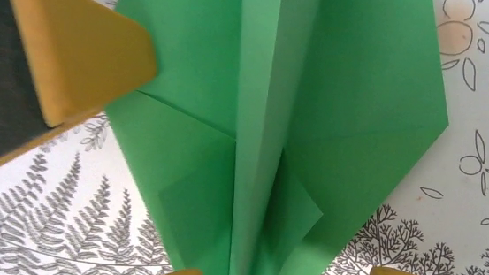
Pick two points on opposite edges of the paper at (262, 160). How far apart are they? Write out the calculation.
Physical size ≈ 9.4 cm
Edges: (127, 160), (416, 160)
Size in the image = 416 - 127 = 289 px
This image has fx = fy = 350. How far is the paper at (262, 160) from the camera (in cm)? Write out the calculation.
Distance from the camera = focal length · physical size / size in the image = 350 · 9.4 / 289 = 11.4 cm
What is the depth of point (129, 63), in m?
0.099
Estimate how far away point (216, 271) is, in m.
0.127
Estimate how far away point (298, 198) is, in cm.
11.2
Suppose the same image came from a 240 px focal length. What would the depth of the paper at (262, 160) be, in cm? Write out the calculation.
Distance from the camera = focal length · physical size / size in the image = 240 · 9.4 / 289 = 7.8 cm
